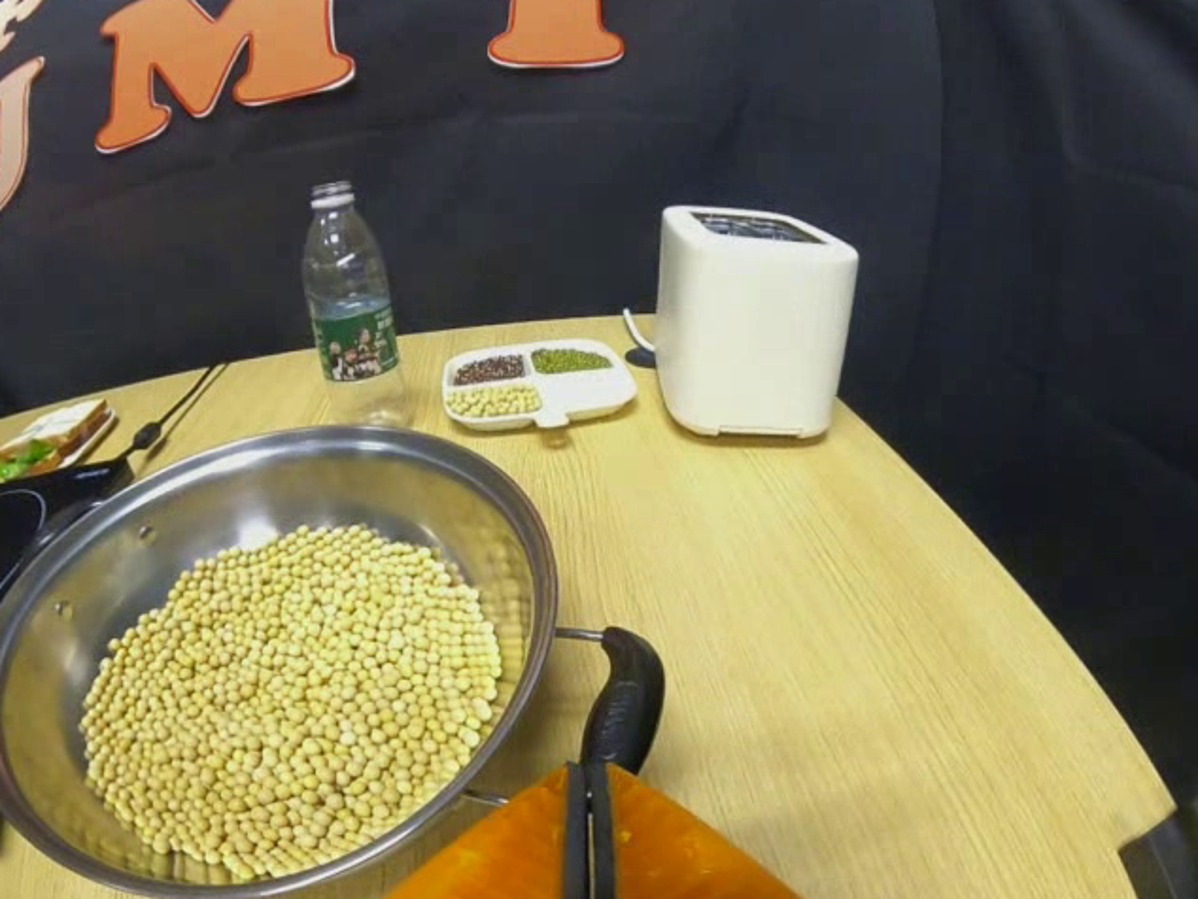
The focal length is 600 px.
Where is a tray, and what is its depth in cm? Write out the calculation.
Position in the image: (535, 384)
Edges: (442, 395), (630, 378)
Apparent span = √((630 - 442)² + (395 - 378)²) = 189 px
Physical span ≈ 15.2 cm
Depth = focal length · physical span / apparent span = 600 · 15.2 / 189 = 48.3 cm
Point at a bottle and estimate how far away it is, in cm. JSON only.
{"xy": [346, 305], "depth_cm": 36.8}
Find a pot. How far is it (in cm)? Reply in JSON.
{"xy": [273, 678], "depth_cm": 23.3}
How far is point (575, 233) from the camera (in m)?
0.666
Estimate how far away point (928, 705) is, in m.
0.228
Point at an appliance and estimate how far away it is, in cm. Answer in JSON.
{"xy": [753, 322], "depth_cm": 35.6}
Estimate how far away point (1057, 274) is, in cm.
49.2
